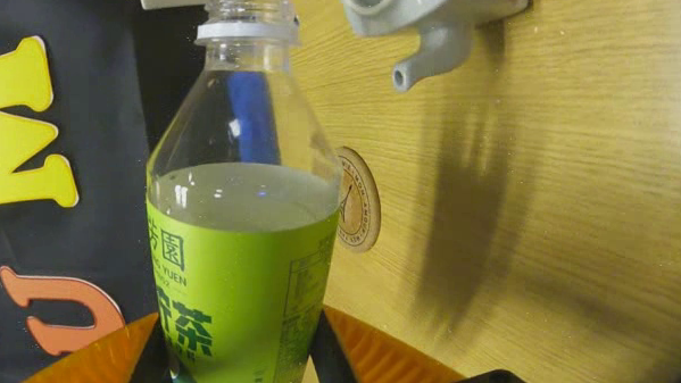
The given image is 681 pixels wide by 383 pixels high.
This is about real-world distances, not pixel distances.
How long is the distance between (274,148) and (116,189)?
0.554 metres

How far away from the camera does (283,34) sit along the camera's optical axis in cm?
9.3

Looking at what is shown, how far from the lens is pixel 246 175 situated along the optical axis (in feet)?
0.287

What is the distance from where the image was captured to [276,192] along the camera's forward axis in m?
0.090

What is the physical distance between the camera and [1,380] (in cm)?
52.3

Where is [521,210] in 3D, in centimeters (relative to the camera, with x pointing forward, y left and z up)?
(19.7, -11.0, -1.5)

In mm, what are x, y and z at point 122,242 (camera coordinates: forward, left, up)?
(552, 382, -114)

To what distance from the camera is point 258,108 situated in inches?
3.63

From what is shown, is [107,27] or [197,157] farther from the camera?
[107,27]

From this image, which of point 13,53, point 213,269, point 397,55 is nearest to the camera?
point 213,269

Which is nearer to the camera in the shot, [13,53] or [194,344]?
[194,344]

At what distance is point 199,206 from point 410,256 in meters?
0.253

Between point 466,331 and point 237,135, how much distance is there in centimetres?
24.6

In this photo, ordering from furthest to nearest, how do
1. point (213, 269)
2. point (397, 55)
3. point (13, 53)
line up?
point (13, 53) > point (397, 55) > point (213, 269)

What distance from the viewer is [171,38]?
47.7 cm

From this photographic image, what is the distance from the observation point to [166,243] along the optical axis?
0.286 ft

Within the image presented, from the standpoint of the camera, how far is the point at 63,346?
22.57 inches

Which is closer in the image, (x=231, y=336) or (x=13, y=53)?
(x=231, y=336)

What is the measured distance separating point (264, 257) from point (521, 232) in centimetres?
17.2

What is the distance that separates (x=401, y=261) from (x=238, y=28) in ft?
0.911

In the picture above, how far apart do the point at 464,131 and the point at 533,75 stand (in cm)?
6.8

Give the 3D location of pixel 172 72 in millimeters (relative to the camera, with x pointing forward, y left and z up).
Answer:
(496, 260, 218)

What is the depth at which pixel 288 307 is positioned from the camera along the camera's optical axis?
9.9 cm
